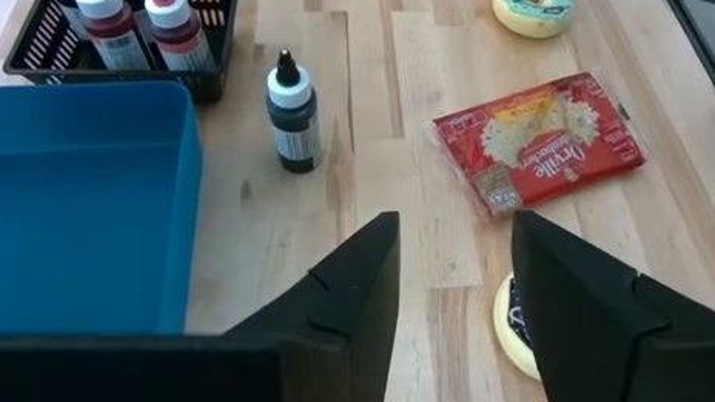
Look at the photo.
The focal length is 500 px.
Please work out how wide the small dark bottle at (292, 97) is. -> About 3.2 centimeters
